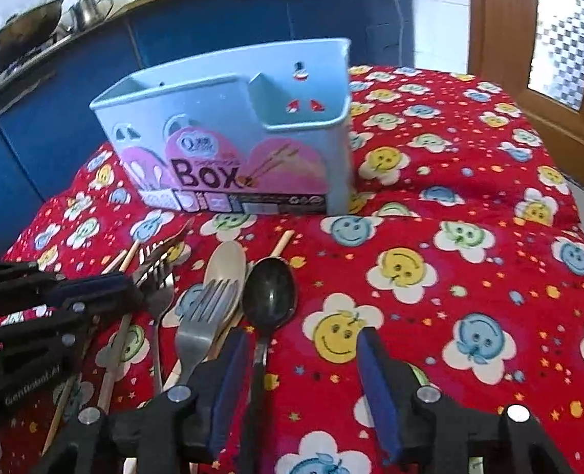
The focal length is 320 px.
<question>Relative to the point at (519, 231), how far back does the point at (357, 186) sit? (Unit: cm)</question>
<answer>8.5cm.</answer>
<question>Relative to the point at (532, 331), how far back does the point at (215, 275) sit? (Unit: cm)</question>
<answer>5.6cm.</answer>
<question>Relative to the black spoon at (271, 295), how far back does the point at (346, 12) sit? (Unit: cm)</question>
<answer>76.0cm.</answer>
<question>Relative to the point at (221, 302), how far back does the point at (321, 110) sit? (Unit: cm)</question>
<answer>5.3cm.</answer>
